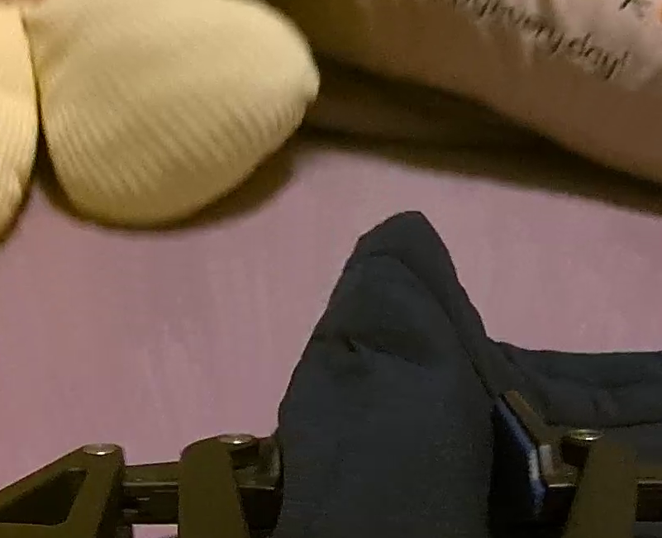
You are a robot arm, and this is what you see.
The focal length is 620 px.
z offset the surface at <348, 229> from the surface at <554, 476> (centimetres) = 21.3
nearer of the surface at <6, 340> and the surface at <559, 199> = surface at <6, 340>
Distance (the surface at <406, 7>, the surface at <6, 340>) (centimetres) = 27.0
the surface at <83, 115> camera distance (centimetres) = 29.9
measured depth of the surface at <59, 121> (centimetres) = 30.5
